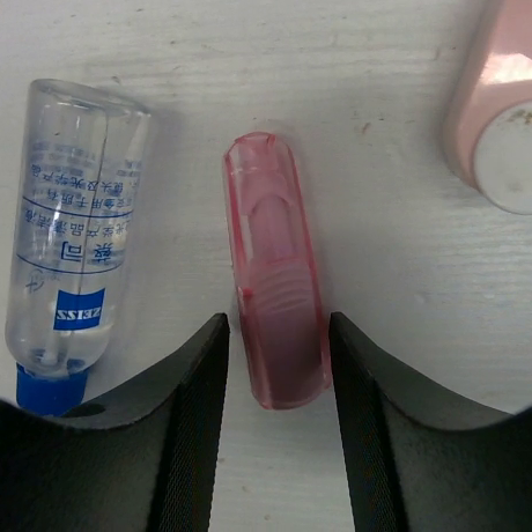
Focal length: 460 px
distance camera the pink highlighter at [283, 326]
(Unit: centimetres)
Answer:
It's 13.8cm away.
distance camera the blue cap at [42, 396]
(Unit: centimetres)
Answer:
It's 14.9cm away.
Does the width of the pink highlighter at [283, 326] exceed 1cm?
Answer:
yep
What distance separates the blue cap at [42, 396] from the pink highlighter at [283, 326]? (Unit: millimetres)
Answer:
That's roughly 84mm.
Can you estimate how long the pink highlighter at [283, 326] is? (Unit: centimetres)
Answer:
Estimated 8.6cm.
